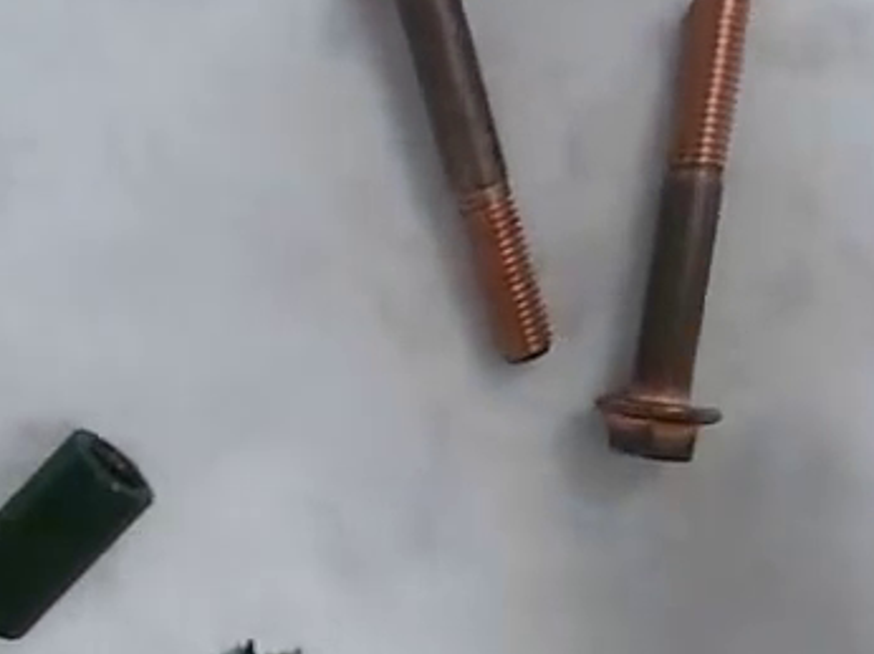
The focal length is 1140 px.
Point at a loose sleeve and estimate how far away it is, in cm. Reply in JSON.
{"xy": [44, 536], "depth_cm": 19.3}
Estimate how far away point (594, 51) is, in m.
0.195
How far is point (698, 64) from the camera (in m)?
0.188
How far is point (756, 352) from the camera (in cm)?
20.4
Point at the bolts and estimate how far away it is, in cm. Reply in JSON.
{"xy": [453, 117], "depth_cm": 18.8}
